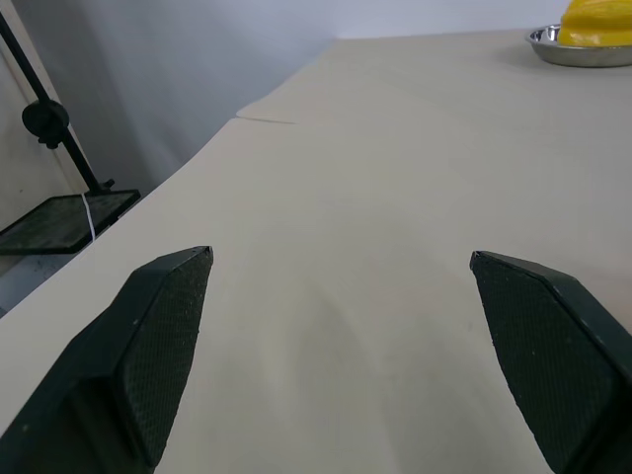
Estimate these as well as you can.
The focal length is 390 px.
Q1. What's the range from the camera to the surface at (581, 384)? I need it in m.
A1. 0.063 m

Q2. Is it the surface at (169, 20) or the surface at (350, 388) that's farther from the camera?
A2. The surface at (169, 20)

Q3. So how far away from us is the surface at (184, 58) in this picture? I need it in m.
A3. 0.832 m

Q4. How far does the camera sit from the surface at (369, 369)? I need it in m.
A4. 0.146 m

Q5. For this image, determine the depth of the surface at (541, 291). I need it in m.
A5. 0.073 m

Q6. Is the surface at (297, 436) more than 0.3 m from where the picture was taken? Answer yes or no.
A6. No

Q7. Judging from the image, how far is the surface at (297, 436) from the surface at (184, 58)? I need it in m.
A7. 0.882 m

